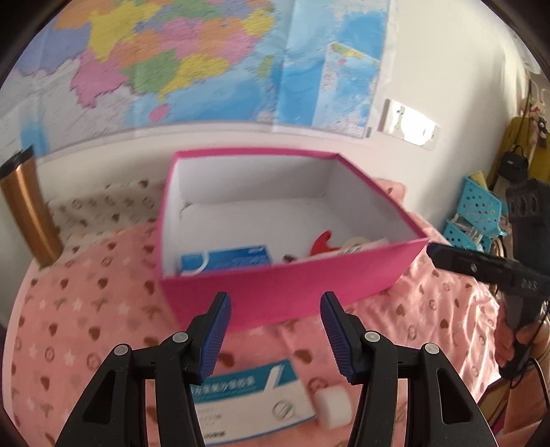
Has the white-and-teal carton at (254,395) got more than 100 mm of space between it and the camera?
yes
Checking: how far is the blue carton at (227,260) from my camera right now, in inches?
10 in
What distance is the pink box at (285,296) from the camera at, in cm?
18 cm
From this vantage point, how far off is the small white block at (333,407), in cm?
13 cm
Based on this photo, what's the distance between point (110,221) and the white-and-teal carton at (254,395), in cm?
37 cm
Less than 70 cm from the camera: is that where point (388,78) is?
yes
